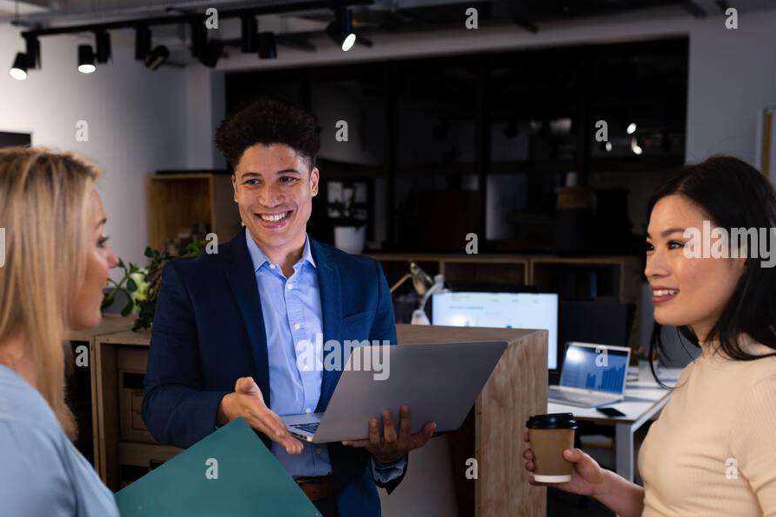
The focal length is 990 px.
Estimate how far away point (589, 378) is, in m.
4.473
